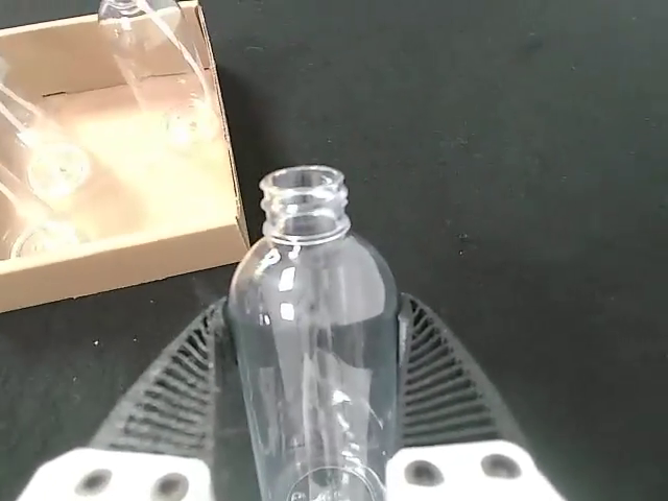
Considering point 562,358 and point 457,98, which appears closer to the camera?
point 562,358

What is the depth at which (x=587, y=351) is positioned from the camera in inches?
9.89

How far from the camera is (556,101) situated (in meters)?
0.311

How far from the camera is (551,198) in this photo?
0.285m

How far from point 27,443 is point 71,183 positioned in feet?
0.491

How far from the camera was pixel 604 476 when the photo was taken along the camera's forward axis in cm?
23.0

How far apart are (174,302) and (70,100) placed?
166 millimetres

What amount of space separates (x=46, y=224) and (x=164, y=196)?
0.231ft

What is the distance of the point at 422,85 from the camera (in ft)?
1.049

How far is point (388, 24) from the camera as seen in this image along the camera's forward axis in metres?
0.340

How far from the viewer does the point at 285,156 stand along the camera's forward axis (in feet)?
0.989

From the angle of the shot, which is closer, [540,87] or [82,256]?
[82,256]

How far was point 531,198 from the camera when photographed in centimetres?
28.5

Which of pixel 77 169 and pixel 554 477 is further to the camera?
pixel 77 169

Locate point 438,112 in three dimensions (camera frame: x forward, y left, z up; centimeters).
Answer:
(31.1, -7.2, 8.8)

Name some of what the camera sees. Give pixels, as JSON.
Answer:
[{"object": "clear bottle", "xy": [312, 344]}]

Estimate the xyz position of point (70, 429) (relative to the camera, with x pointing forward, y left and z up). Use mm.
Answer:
(243, 132, -94)

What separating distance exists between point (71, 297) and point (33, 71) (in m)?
0.154
